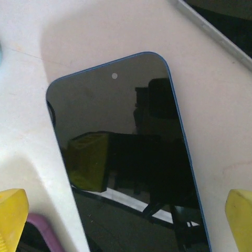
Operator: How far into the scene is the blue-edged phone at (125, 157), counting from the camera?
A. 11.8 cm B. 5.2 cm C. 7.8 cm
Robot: A.
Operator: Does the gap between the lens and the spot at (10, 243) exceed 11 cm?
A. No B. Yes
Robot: A.
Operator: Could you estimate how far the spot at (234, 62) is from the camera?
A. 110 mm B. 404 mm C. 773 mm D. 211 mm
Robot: A.
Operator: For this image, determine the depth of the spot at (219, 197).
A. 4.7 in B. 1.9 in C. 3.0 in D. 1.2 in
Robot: A.
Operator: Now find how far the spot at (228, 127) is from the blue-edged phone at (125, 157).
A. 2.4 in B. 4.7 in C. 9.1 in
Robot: A.
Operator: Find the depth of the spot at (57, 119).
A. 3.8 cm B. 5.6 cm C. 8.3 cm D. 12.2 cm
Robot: D.
